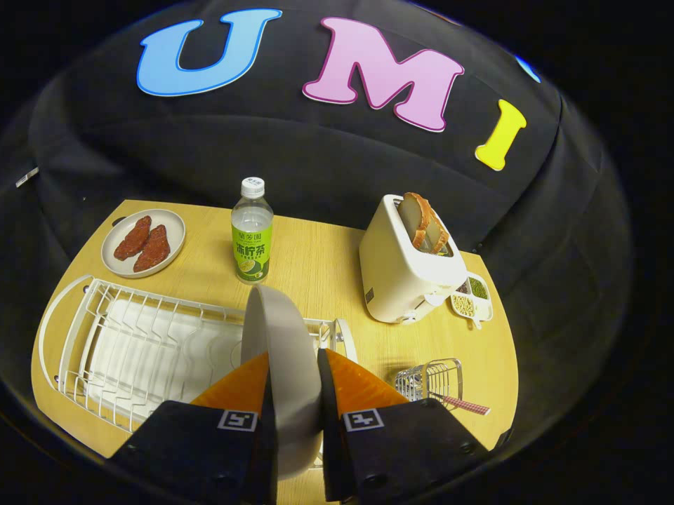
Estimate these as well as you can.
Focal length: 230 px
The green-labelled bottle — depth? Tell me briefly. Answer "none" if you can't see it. The range from the camera to the green-labelled bottle is 299 mm.
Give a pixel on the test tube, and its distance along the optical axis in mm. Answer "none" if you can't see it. none
